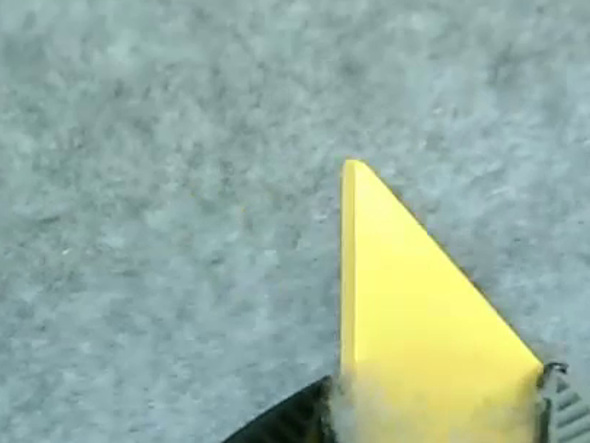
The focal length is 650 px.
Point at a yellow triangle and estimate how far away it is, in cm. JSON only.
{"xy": [433, 427], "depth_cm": 11.4}
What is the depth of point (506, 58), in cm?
10.3
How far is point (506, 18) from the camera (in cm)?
10.0
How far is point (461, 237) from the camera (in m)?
0.113
